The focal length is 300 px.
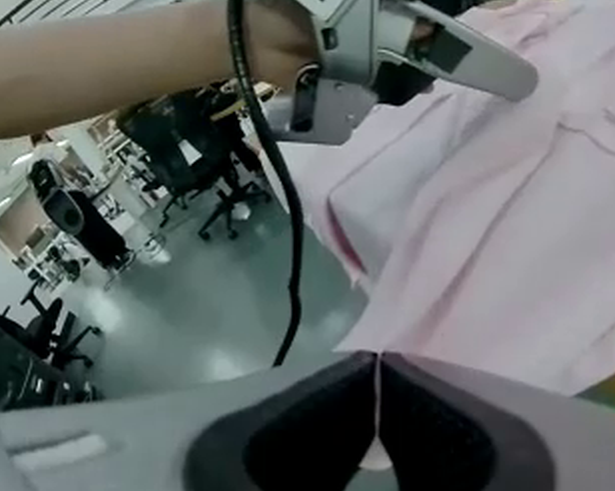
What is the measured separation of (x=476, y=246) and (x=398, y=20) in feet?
0.454

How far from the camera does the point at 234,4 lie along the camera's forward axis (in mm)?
137

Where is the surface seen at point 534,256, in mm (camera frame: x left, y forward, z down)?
(-117, 130, 9)

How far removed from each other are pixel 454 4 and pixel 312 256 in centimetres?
169.7

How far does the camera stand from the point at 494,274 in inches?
5.52

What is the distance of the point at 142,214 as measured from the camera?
152.95 inches

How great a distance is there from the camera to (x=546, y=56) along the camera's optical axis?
0.782 feet

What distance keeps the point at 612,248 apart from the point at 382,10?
0.178m

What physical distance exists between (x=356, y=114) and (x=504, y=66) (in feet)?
0.334

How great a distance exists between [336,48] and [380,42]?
30 millimetres

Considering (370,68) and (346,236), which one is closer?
(370,68)

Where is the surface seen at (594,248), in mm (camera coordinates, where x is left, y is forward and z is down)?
(-142, 109, 6)

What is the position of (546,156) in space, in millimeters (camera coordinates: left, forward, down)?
(-156, 153, -57)

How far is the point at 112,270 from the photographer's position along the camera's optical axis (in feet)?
10.156

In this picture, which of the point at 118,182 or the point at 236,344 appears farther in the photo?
the point at 118,182

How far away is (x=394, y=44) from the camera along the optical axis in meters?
0.145

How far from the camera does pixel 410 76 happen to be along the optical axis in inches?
6.90

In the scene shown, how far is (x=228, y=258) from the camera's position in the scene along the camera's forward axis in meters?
2.059

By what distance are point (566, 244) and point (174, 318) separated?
2065 millimetres

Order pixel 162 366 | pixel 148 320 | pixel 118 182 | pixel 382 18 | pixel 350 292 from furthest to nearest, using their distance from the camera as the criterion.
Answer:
pixel 118 182 → pixel 148 320 → pixel 162 366 → pixel 350 292 → pixel 382 18

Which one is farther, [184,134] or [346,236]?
[184,134]

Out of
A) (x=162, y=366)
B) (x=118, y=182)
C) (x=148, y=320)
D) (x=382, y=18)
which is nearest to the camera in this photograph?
(x=382, y=18)

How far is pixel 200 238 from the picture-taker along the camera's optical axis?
2.533 m
